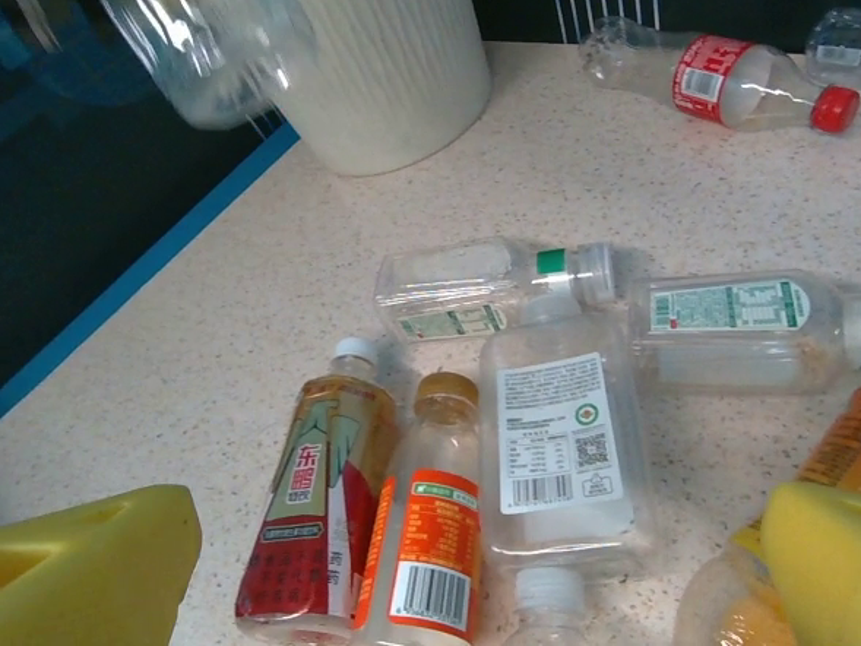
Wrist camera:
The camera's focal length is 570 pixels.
In the wrist view, how should the gripper be shifted to sit in line with the bottle located at <738, 84>? Measure in centimetres. 19.8 centimeters to the right, 3.0 centimeters up
What is the distance that the fingertips are from the barcode label located at <430, 594>? Measure in centimetres. approximately 19.4 centimeters
How far ahead along the tool axis is the bottle located at <738, 84> from the TCP? Measure in centimetres. approximately 38.6 centimeters
